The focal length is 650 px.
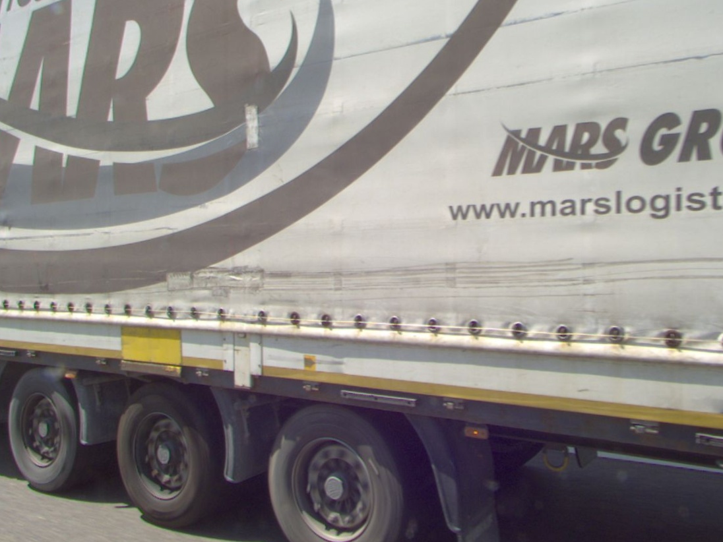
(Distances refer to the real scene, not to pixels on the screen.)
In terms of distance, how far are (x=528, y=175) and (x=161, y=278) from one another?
2259 millimetres

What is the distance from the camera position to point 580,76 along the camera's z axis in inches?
99.8

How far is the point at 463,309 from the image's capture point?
280cm

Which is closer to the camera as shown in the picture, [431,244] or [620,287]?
[620,287]

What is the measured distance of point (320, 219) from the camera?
10.5ft

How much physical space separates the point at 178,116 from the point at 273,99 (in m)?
0.72

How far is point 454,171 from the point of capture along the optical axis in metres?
2.83

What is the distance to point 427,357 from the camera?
2898mm

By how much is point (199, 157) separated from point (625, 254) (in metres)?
2.37

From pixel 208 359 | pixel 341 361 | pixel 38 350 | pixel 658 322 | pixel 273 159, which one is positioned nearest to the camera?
pixel 658 322

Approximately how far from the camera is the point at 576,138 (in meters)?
2.56

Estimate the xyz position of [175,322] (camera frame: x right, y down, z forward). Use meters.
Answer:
(-1.08, 0.29, 3.80)

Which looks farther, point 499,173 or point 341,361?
point 341,361

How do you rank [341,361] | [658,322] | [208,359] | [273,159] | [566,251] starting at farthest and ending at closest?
[208,359], [273,159], [341,361], [566,251], [658,322]

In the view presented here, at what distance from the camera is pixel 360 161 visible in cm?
310

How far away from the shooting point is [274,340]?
134 inches

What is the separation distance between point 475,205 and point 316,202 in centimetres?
85

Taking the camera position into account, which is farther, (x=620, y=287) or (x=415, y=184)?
(x=415, y=184)

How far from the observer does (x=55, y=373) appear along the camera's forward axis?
5.04 m

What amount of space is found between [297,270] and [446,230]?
2.76ft

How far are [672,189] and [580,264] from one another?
0.43 metres

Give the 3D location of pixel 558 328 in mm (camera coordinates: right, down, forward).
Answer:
(794, 222, 2581)

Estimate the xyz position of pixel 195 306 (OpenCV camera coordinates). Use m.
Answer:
(-0.94, 0.20, 3.70)
